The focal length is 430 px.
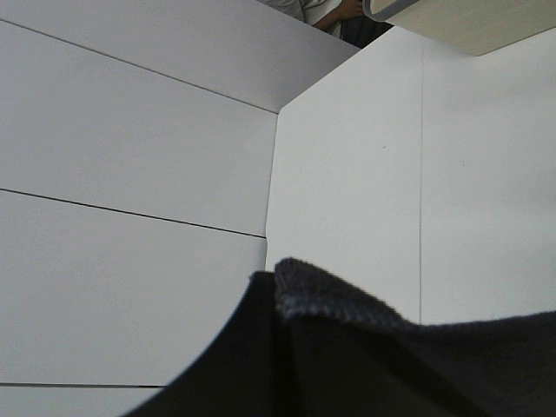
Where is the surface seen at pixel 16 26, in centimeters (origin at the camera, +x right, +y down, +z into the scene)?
(-62.9, -39.4, 104.4)

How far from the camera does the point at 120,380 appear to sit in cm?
101.1

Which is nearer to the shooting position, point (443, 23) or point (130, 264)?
point (443, 23)

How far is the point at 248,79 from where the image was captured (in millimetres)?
1389

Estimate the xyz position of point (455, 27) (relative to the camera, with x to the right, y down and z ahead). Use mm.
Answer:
(260, -236, 628)

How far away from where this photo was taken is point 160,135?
1.189 metres

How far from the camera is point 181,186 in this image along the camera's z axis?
1192 millimetres

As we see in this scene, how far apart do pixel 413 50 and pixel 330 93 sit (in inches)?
11.76

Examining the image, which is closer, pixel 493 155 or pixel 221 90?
pixel 493 155

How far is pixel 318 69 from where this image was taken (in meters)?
1.568

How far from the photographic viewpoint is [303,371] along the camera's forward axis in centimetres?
7.1

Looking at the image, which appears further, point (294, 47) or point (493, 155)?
point (294, 47)

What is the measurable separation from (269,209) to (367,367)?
1245 mm

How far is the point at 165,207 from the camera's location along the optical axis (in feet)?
3.792

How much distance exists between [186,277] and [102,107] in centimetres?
49.6

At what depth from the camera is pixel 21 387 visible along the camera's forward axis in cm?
91.0

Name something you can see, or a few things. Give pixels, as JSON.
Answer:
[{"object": "towel", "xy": [347, 313]}]

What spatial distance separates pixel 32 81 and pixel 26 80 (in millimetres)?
13
